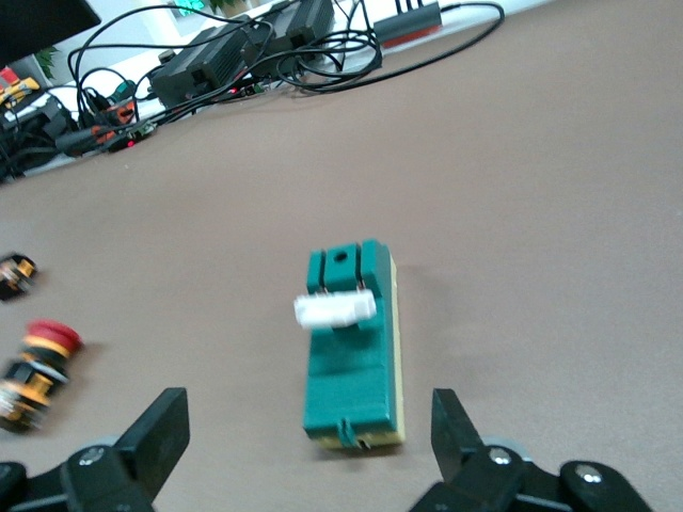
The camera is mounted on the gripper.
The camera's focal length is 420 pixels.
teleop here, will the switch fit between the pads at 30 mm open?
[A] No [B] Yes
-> [A] No
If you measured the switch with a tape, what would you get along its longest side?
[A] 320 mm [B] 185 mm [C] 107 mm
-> [C] 107 mm
